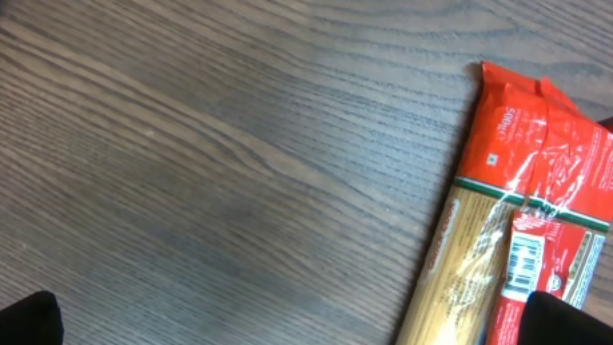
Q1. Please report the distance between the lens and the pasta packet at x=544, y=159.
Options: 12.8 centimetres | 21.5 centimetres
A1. 21.5 centimetres

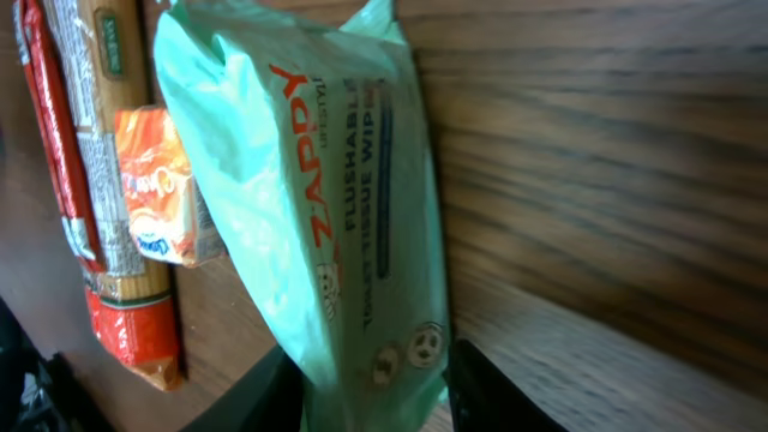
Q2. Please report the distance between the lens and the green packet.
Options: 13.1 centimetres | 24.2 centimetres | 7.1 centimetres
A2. 7.1 centimetres

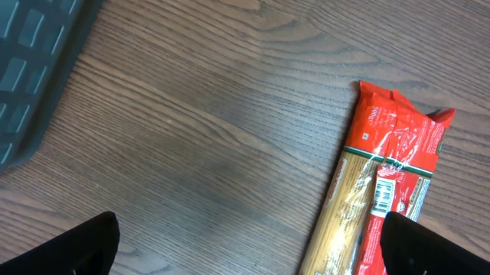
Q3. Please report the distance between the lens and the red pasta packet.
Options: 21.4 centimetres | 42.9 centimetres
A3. 21.4 centimetres

